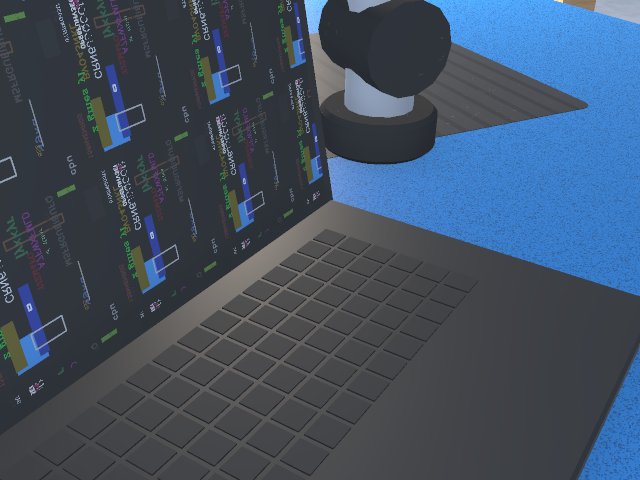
Q1. Estimate the distance between the camera and the spot at pixel (217, 445). (in inches) Leave out the unit.
A1. 13.8

Q2. Tell me how far into the scene the laptop located at (253, 277) sits, measured from the camera. (in inches) Leave out the unit.
A2. 18.6

Q3. does the spot at pixel (38, 352) sit closer to the lens than the spot at pixel (332, 231) does
A3. yes

Q4. which one closer to camera, the spot at pixel (364, 451) or the spot at pixel (532, 158)?
A4. spot at pixel (364, 451)

Q5. how far behind the spot at pixel (16, 382), depth-wise, is the spot at pixel (312, 9) in inches? Leave out the unit.
A5. 28.8

Q6. Taking depth into account, what's the distance between the spot at pixel (312, 9) and the laptop located at (253, 277) in inches? Leave out the unit.
A6. 27.9

